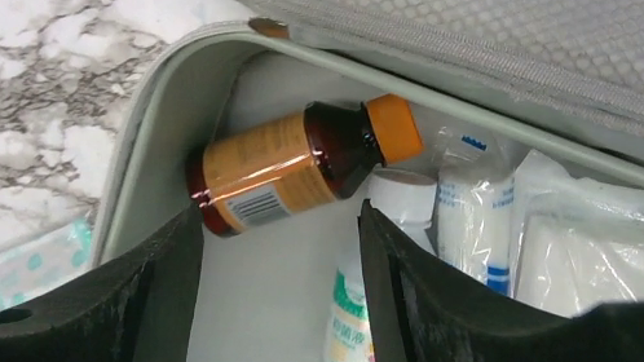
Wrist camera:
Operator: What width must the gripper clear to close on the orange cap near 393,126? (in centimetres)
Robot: ~1.6 cm
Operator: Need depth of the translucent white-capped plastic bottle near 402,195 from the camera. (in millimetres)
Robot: ~211 mm
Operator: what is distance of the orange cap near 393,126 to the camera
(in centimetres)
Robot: ~20.5 cm
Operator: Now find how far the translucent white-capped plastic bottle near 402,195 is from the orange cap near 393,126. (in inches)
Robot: ~1.2 in
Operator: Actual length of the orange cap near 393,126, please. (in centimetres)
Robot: ~2.6 cm
